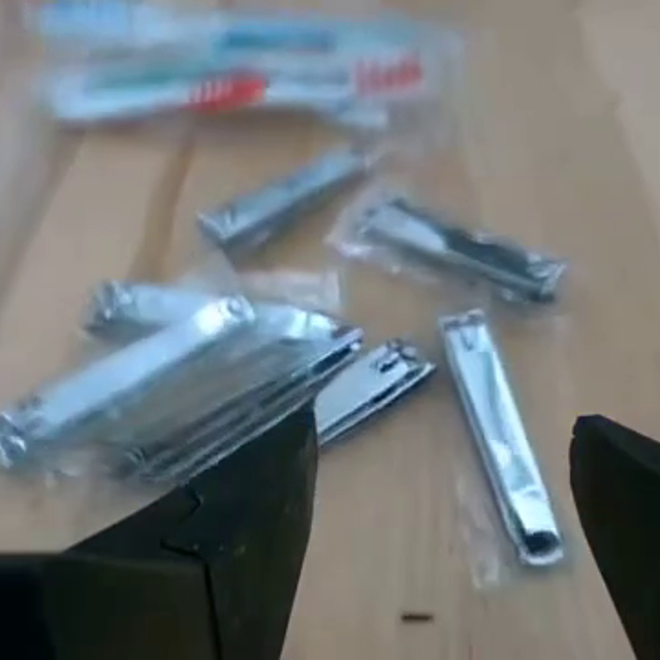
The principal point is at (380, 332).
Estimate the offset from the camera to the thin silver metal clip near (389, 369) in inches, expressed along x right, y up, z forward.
0.1, -0.4, 7.0
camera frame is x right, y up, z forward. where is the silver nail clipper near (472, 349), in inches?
1.1, -0.2, 7.2
